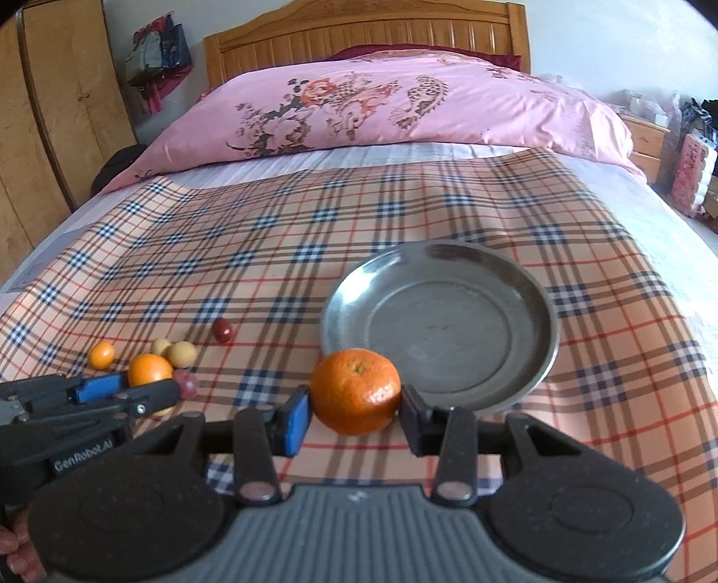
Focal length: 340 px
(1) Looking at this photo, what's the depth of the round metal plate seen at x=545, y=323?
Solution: 263 mm
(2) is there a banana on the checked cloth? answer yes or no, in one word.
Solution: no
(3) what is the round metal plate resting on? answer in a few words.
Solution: a checked cloth on the bed
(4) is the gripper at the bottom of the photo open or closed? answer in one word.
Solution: open
